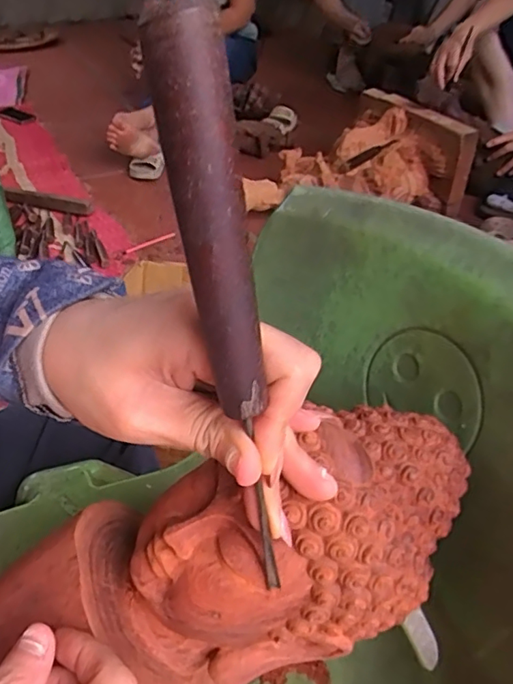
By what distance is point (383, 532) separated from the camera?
21.6 cm

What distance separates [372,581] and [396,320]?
0.447 feet

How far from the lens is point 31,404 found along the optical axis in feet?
0.691

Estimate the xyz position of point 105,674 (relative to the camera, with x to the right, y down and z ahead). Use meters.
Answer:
(-0.058, 0.127, 0.186)

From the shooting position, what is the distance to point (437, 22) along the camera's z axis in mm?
1941

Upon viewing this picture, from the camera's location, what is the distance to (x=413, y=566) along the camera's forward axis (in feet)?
0.742

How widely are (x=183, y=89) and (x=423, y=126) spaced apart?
4.199 ft

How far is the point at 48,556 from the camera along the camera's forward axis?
9.57 inches

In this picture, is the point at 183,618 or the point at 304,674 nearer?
the point at 183,618

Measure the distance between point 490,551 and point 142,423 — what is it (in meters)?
0.172

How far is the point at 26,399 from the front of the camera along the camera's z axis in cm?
21.1

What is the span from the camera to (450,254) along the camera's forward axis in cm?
27.2

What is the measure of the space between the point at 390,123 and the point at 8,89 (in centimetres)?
162.0

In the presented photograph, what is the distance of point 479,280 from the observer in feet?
0.852

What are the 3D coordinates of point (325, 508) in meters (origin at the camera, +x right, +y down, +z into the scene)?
(0.025, 0.065, 0.208)

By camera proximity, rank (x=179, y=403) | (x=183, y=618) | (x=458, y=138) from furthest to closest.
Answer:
(x=458, y=138) > (x=183, y=618) > (x=179, y=403)

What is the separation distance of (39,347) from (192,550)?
0.362ft

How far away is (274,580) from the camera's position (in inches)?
8.33

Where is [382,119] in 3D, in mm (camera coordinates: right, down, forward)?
(272, -507, 1328)

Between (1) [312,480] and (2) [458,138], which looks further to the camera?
(2) [458,138]

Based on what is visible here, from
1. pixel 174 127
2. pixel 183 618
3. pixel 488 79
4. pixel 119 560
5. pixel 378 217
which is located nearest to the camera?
pixel 174 127

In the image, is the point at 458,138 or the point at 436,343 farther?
the point at 458,138

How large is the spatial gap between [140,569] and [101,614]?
0.086ft
